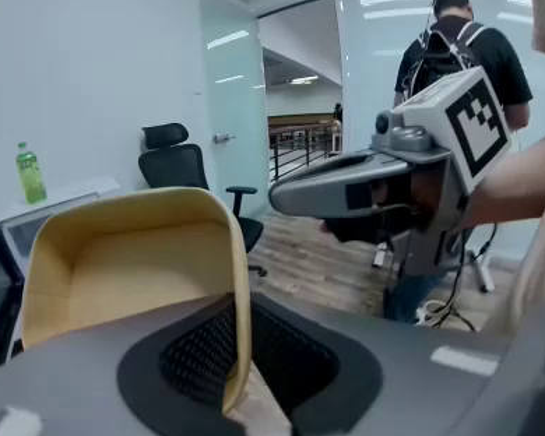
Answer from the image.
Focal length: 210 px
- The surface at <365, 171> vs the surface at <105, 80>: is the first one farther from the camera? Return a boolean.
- false
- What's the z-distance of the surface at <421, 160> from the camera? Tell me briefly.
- Depth: 0.122m.
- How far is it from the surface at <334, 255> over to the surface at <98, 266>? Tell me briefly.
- Straight line: 1.984m.
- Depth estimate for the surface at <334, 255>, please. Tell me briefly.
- Looks like 1.964m.
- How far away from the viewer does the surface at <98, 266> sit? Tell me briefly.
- About 0.144m from the camera.
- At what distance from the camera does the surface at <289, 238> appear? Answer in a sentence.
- I'd say 2.276m.
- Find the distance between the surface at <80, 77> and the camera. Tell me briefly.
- Estimated at 0.745m.
